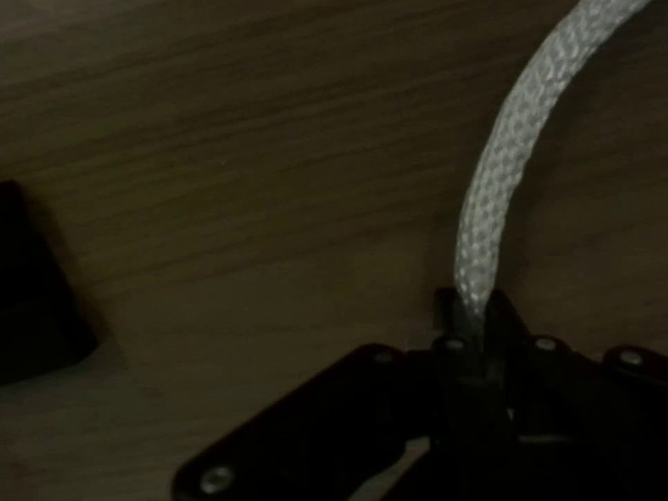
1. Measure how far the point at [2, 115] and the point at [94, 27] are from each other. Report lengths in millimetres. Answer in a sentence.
The Euclidean distance from the point at [2, 115] to the point at [94, 27] measures 44 millimetres.
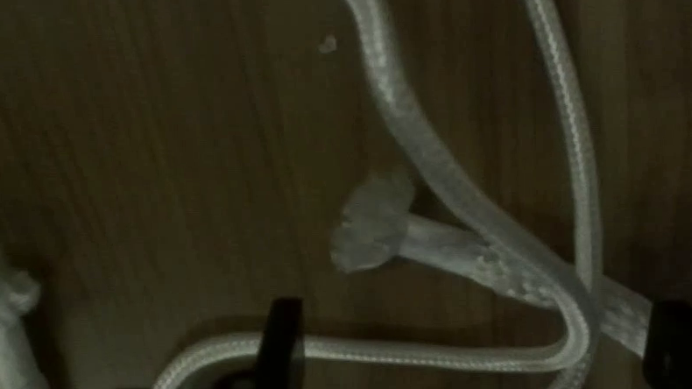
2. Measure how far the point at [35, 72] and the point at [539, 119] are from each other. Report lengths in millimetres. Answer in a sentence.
The Euclidean distance from the point at [35, 72] to the point at [539, 119] measures 129 millimetres.
